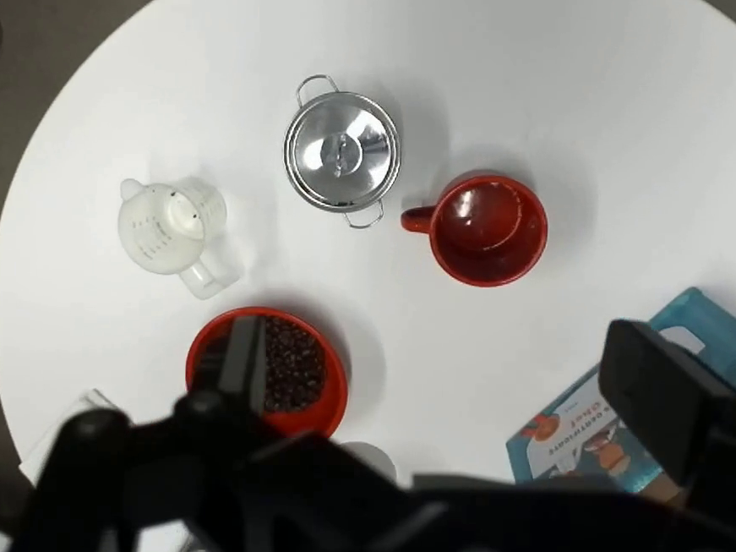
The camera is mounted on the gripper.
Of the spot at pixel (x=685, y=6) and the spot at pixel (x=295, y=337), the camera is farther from the spot at pixel (x=295, y=337).
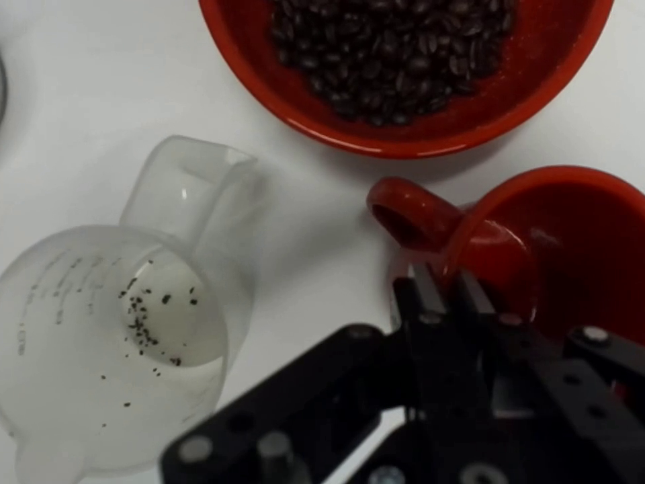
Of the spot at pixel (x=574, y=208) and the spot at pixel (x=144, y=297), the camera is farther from the spot at pixel (x=144, y=297).
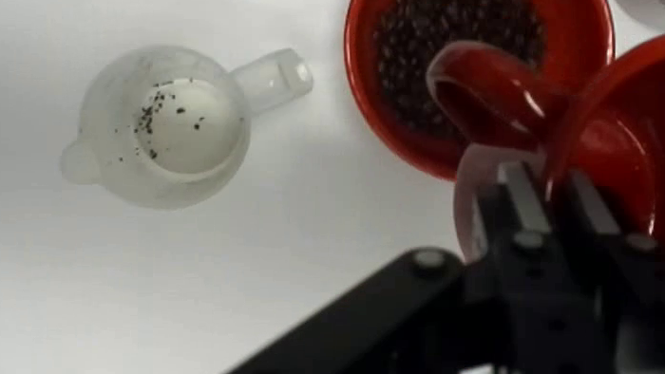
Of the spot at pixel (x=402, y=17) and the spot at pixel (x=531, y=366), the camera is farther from the spot at pixel (x=402, y=17).
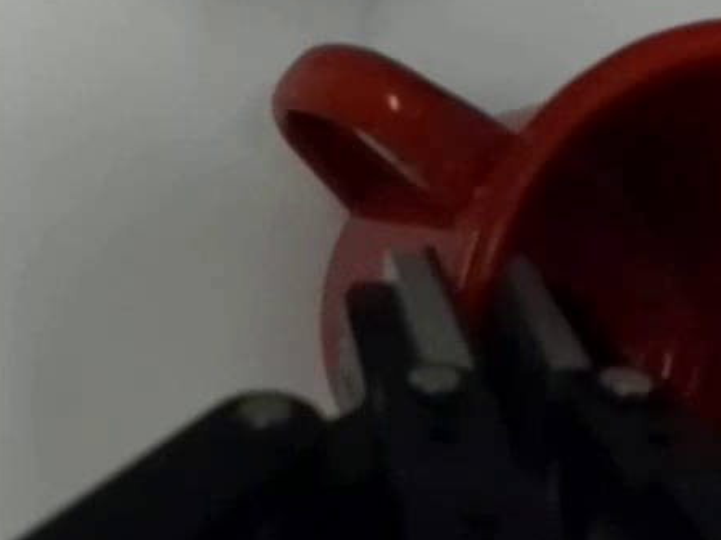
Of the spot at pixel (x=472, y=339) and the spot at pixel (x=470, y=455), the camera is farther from the spot at pixel (x=472, y=339).
